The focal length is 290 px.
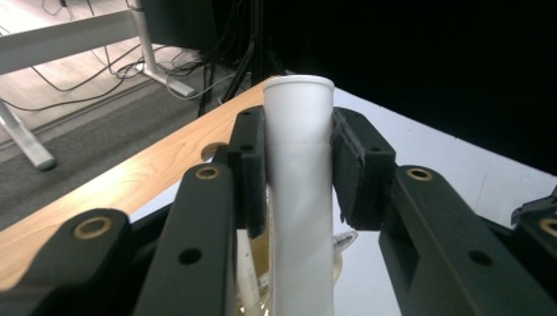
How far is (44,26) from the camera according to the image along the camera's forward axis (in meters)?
1.227

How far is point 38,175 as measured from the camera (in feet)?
3.743

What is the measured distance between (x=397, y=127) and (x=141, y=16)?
1572 millimetres

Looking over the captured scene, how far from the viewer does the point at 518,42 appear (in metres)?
0.846

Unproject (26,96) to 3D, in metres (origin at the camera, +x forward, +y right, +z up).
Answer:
(1.513, -1.345, 0.326)

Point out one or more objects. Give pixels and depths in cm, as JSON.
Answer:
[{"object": "white tube", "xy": [298, 171], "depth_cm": 9.1}]

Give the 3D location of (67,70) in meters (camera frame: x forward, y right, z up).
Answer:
(1.750, -1.305, 0.541)

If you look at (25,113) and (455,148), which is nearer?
(455,148)

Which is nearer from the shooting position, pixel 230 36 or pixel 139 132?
pixel 139 132

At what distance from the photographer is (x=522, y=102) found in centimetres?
91.0

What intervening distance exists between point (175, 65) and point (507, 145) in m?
1.811

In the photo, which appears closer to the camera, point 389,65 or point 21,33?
point 389,65

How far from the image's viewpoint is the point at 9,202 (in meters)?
1.042

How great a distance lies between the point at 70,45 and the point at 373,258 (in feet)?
5.342

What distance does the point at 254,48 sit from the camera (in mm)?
1400

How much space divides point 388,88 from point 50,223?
113.2 cm

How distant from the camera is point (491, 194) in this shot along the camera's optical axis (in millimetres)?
360

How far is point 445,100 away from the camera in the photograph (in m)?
1.035
